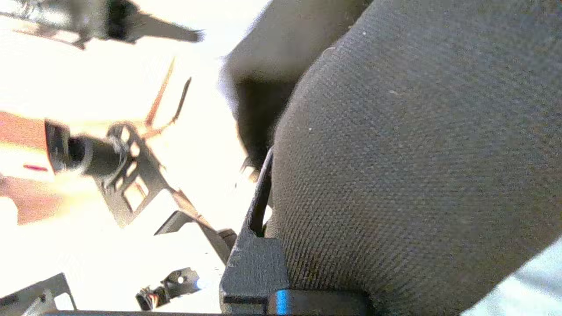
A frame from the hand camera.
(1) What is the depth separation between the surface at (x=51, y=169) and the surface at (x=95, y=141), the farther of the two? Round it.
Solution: Roughly 8 centimetres farther from the camera.
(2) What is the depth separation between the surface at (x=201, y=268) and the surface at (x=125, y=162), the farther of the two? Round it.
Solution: Roughly 14 centimetres farther from the camera.
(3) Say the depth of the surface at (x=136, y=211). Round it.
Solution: The surface at (x=136, y=211) sits about 59 centimetres away.
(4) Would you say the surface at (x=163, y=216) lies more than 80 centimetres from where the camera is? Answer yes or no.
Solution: no
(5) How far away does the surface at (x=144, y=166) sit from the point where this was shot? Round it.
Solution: The depth is 61 centimetres.
